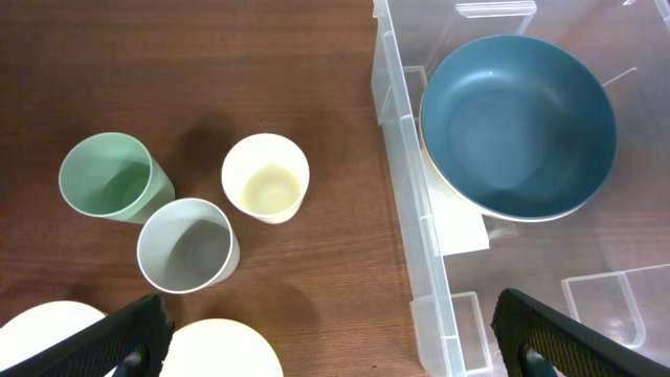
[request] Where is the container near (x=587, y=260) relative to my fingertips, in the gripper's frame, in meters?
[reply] Using the gripper's own axes, the move from the fingertips to the container near (x=587, y=260) is 0.285 m right, 0.168 m down and 0.237 m forward.
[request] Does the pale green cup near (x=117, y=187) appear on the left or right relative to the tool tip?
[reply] Relative to the gripper, the pale green cup near (x=117, y=187) is on the left.
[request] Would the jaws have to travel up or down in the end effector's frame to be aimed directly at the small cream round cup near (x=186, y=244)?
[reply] For pointing at the small cream round cup near (x=186, y=244), the required vertical shift in the gripper's frame is down.
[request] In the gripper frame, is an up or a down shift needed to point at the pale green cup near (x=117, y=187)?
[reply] To aim directly at the pale green cup near (x=117, y=187), the end effector must shift, in its own frame, down.
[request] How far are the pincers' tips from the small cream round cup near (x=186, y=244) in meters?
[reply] Distance from the fingertips to the small cream round cup near (x=186, y=244): 0.292 m.
